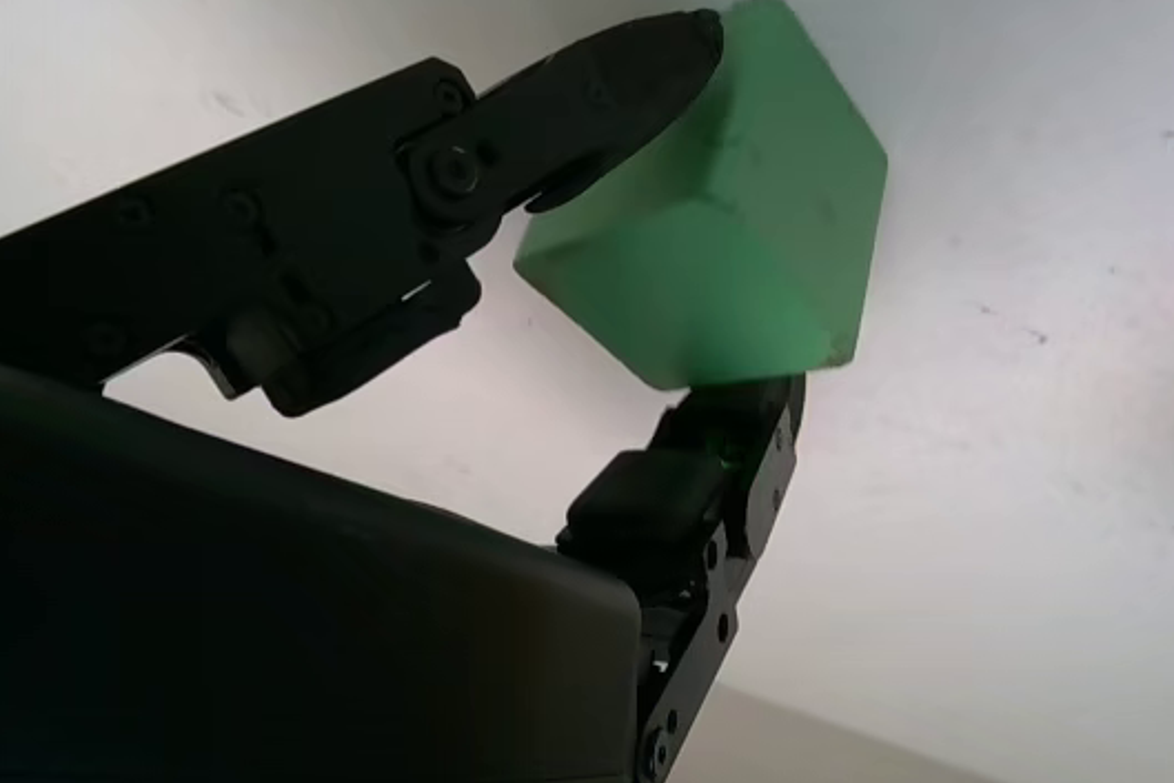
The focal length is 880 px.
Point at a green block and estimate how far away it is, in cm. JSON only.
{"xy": [711, 260], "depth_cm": 14.5}
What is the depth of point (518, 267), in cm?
16.2
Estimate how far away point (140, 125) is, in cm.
25.1
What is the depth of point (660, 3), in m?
0.162
